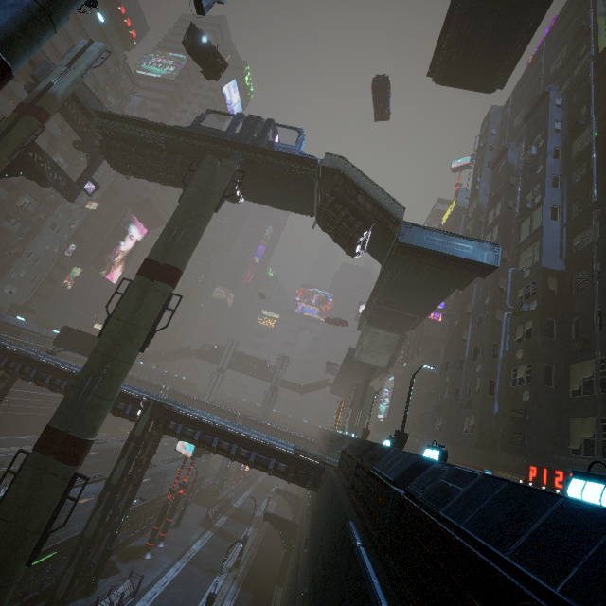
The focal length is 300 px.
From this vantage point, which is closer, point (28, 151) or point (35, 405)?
point (28, 151)

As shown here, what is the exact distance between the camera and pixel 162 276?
16.2 m

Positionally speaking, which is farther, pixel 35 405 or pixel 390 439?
pixel 35 405

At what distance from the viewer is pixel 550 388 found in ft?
56.5

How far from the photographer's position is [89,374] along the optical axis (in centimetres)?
1449

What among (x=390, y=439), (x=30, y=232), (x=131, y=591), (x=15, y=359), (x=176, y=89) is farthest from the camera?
(x=176, y=89)

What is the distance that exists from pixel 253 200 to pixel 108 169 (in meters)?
48.5

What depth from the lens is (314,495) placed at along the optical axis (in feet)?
71.3

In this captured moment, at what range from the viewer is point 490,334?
24594 mm

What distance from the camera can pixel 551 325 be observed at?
61.5 ft

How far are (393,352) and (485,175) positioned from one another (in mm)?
25238

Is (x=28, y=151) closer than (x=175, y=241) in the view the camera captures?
No

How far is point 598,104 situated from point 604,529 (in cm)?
3110

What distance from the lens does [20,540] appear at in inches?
475

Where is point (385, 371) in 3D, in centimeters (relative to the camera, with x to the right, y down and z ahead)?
(1070, 886, 3912)

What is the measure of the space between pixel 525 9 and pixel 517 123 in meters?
20.9

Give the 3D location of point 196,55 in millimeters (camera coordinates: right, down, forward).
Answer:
(-7971, -18527, 22672)

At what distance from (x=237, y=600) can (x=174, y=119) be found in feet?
281

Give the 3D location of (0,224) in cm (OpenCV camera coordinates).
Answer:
(-4318, -1115, 4325)

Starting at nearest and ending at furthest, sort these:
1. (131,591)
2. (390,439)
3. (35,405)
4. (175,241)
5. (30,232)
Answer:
(390,439) → (175,241) → (131,591) → (35,405) → (30,232)

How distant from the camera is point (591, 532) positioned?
2.58 metres

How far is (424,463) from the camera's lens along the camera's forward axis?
698 cm

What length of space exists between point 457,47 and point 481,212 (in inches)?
760
